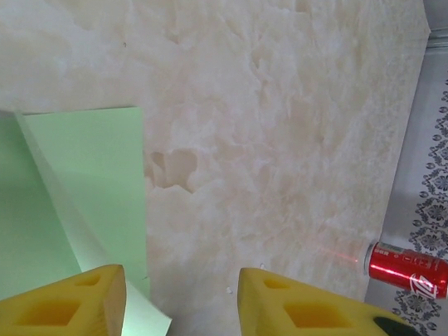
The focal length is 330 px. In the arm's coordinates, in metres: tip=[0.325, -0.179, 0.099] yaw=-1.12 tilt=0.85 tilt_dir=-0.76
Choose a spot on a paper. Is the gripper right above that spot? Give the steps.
Paper: pixel (7, 241)
Where the gripper would land: (48, 213)
Error right in the picture ≈ -0.020 m
Error up in the picture ≈ -0.008 m
Picture right, in the arm's axes = (cos(yaw), sin(yaw)) = (cos(-1.12), sin(-1.12)) = (0.436, -0.900)
Picture up, in the arm's axes = (-sin(yaw), cos(yaw)) = (0.900, 0.436)
Move = error right × picture right + error up × picture up = -0.020 × (0.436, -0.900) + (-0.008) × (0.900, 0.436) = (-0.016, 0.015) m
Goal = tip + move = (0.325, -0.179) + (-0.016, 0.015) = (0.309, -0.164) m
Distance to move = √((-0.016)² + 0.015²) = 0.022 m
Lined up (within 0.02 m)? 0.022 ≥ 0.02, so no
